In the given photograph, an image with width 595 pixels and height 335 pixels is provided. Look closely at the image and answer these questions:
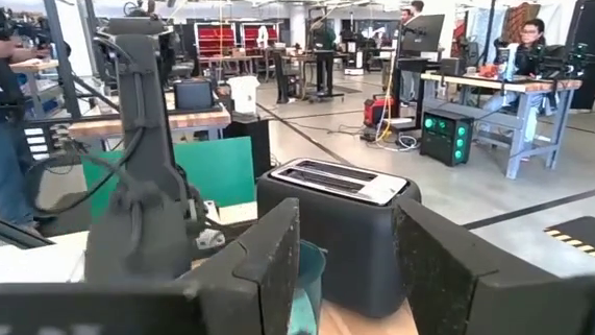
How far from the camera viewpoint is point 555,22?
3358mm

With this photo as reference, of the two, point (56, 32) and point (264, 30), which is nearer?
point (56, 32)

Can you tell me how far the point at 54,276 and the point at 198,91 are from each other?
5.246ft

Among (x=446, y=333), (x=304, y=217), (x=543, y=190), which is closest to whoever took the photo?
(x=446, y=333)

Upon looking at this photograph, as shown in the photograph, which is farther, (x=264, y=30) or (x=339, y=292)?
(x=264, y=30)

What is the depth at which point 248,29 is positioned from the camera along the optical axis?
16.871 ft

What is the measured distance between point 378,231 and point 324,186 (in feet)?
0.329

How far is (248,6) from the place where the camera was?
16.607ft

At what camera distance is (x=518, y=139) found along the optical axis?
9.467 ft

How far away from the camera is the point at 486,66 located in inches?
124.50

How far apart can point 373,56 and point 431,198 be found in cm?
331.4

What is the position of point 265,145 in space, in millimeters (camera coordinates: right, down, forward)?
(-255, -176, 2703)

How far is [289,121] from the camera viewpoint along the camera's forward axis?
5046 mm

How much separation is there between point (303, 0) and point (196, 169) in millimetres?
4210

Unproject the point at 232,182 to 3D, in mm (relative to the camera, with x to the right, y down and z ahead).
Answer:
(-352, 79, 1868)

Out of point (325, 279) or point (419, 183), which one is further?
point (419, 183)

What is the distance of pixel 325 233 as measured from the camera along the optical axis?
0.463m

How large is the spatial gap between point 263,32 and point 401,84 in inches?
88.83

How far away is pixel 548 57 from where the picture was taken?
278.4 cm

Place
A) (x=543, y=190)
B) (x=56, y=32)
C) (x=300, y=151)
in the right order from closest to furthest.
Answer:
(x=56, y=32), (x=543, y=190), (x=300, y=151)

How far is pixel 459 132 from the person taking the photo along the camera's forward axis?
3.200m

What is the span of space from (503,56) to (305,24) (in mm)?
3124

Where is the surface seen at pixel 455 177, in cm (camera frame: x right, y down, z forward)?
(143.6, 9.4, 301.8)
